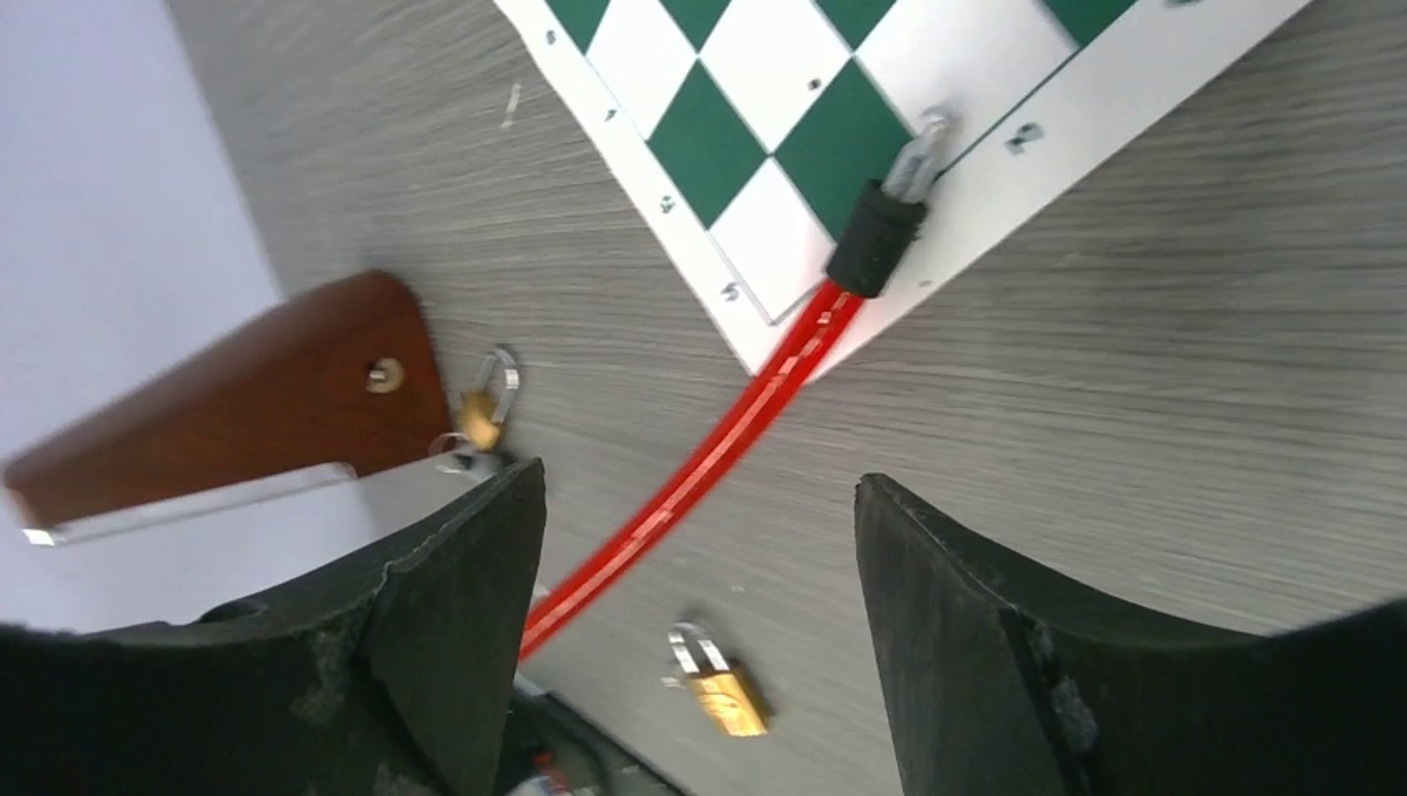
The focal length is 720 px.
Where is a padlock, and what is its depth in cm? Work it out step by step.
Location: (720, 684)
Edges: (670, 631), (764, 734)
Apparent size = sqrt((764 - 670)^2 + (734 - 631)^2) = 139 px
Actual size ≈ 6.5 cm
Depth = focal length * actual size / apparent size = 720 * 6.5 / 139 = 33.7 cm
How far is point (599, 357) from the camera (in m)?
0.306
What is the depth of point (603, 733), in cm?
47.7
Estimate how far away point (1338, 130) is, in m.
0.121
